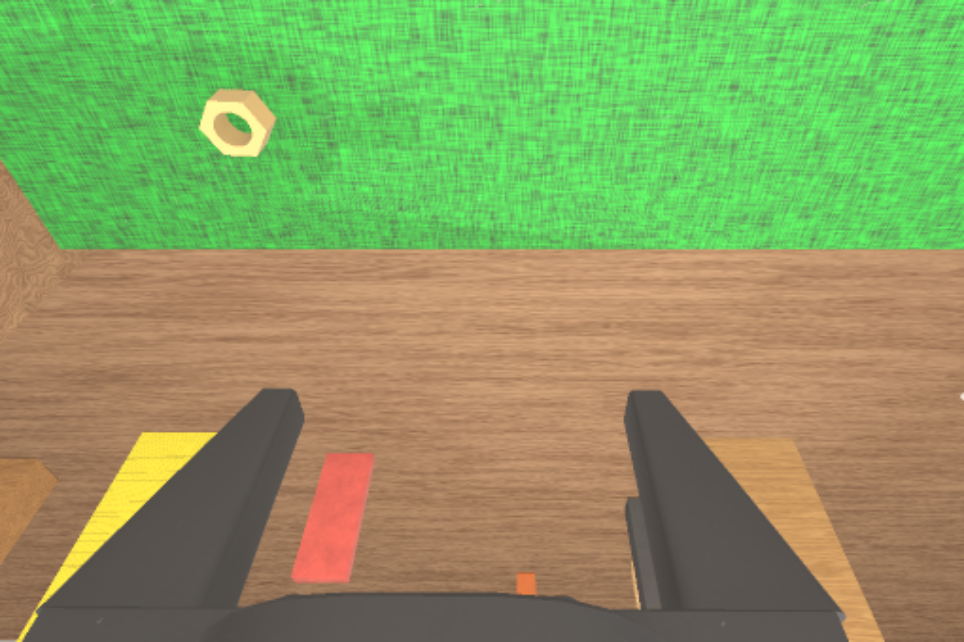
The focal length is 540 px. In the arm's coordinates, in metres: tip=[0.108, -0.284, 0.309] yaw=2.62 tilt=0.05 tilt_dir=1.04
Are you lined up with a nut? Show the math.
Nut: at (231, 135)
Going straight down, the gripper lands at: (491, 66)
Error right in the picture ≈ -0.150 m
Error up in the picture ≈ -0.038 m
Picture right, in the arm's axes = (cos(yaw), sin(yaw)) = (cos(2.62), sin(2.62)) = (-0.867, 0.498)
Picture up, in the arm's axes = (-sin(yaw), cos(yaw)) = (-0.498, -0.867)
Move = error right × picture right + error up × picture up = -0.150 × (-0.867, 0.498) + (-0.038) × (-0.498, -0.867) = (0.149, -0.042) m
Target = tip + move = (0.108, -0.284) + (0.149, -0.042) = (0.257, -0.326) m
Distance to move = √(0.149² + (-0.042)²) = 0.155 m
Lined up (within 0.02 m)? 0.155 ≥ 0.02, so no
